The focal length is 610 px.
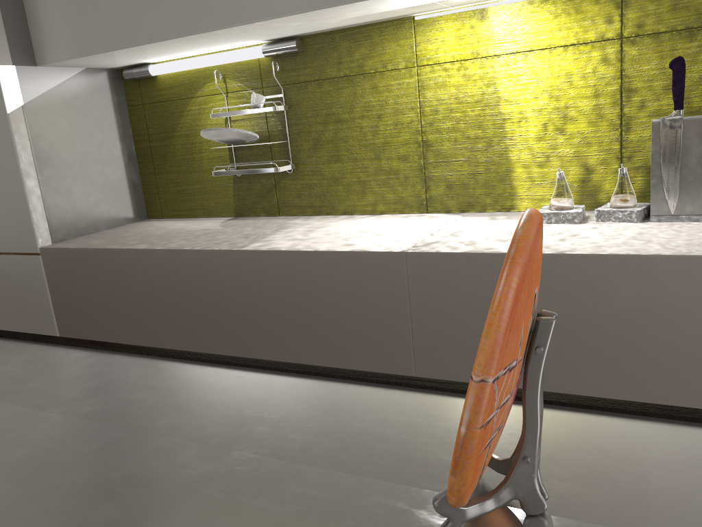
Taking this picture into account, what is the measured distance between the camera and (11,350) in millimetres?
807

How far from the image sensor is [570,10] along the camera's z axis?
148 centimetres

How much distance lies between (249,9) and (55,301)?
1105 millimetres

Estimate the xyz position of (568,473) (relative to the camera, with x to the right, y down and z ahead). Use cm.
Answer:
(15, 15, 42)

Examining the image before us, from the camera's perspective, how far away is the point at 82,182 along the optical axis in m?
2.04

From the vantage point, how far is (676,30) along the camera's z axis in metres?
1.40

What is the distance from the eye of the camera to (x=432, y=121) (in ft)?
5.60

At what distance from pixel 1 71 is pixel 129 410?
1.61m

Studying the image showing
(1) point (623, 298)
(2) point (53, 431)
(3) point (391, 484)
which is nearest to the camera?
(3) point (391, 484)

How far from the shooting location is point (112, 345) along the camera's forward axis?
770mm

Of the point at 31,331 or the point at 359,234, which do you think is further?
the point at 31,331

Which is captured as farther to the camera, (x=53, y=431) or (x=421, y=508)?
(x=53, y=431)

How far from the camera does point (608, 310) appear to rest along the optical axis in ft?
3.84

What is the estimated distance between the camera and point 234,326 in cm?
162

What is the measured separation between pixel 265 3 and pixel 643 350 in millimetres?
1149

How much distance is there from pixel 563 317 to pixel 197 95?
143 centimetres

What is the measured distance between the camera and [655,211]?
1.37 metres

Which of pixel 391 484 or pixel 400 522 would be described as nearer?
pixel 400 522

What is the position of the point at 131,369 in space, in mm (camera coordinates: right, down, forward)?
(-252, 121, 696)

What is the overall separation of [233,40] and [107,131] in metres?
0.65

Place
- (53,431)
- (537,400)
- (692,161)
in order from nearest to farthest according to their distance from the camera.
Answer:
(537,400)
(53,431)
(692,161)

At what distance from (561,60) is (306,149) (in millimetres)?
788

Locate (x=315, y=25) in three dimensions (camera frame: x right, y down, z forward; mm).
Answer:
(-95, -642, 1638)
